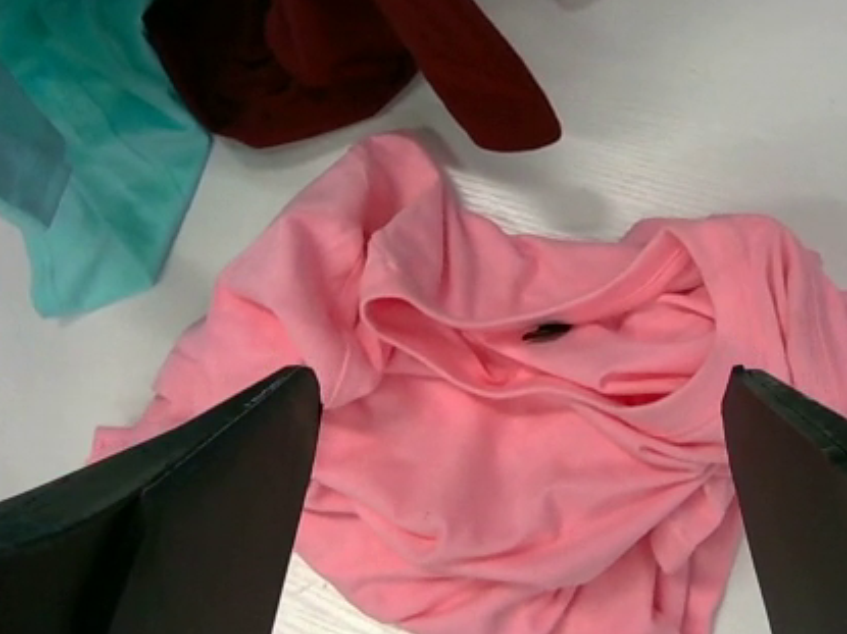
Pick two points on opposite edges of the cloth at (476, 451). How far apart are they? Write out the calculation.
Real size ≈ 21.0 cm
Edges: (380, 618), (598, 242)
Size in pixels = sqrt((598 - 380)^2 + (618 - 242)^2) = 435 px
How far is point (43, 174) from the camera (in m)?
0.357
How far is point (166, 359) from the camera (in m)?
0.428
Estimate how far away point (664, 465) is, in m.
0.328
